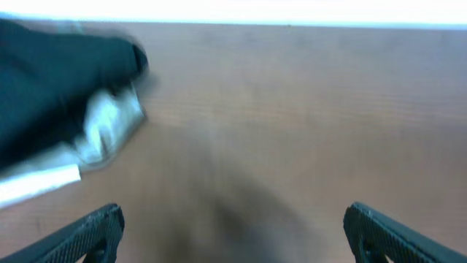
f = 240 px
Distance from the claw tips to the black garment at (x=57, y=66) is estimated at 0.216 meters.
